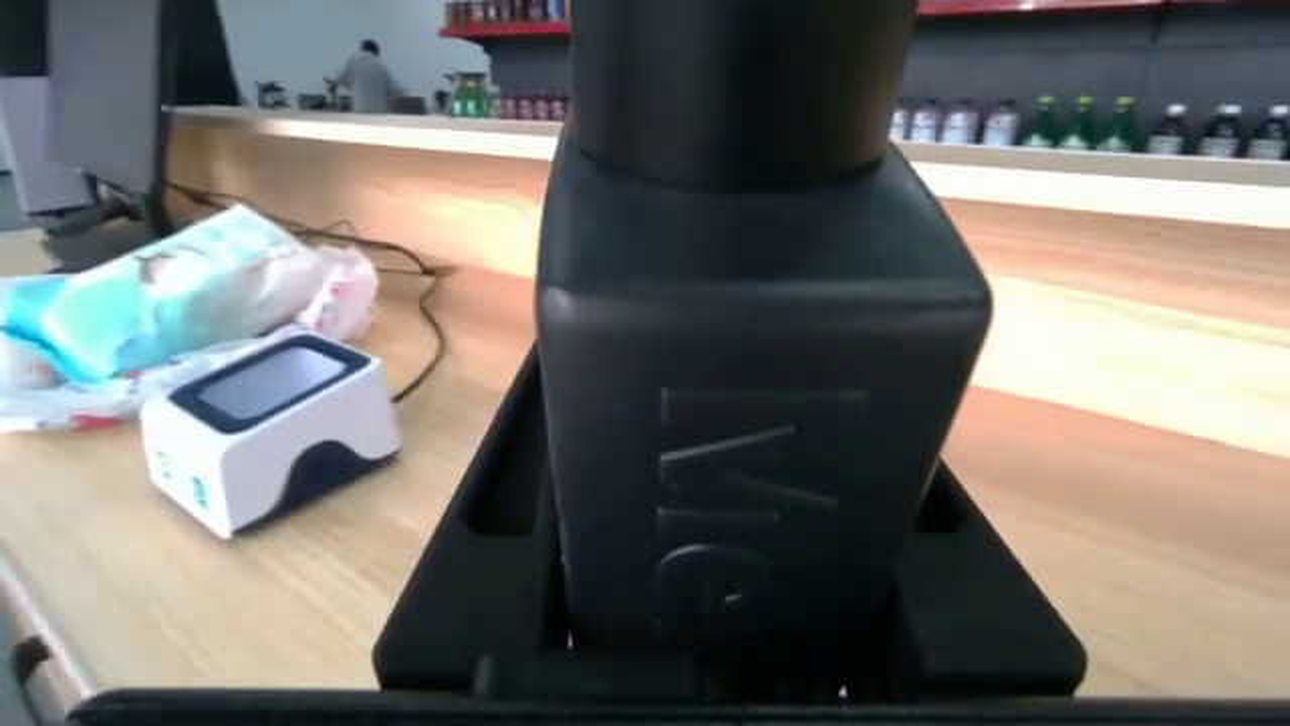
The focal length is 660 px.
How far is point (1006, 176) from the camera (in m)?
0.388
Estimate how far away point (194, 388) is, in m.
0.387
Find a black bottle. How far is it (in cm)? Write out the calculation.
Location: (762, 291)
Edges: (539, 325), (986, 325)
Span in the image = 986 - 539 = 447 px
Actual span ≈ 3.7 cm
Distance = focal length * actual span / span in the image = 660 * 3.7 / 447 = 5.5 cm
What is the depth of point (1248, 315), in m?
0.400
